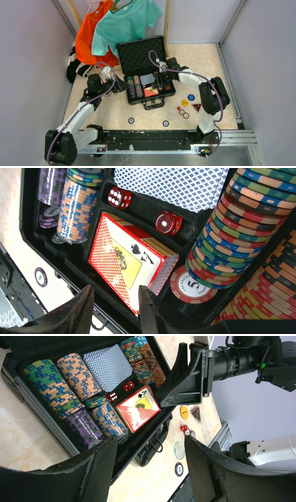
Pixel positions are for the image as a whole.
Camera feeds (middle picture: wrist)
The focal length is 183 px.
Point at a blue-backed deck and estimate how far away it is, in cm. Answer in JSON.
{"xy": [179, 180], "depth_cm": 13.9}
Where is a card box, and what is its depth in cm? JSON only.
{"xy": [124, 262], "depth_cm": 17.8}
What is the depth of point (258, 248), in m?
0.113
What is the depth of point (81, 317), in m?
0.095
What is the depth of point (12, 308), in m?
0.468
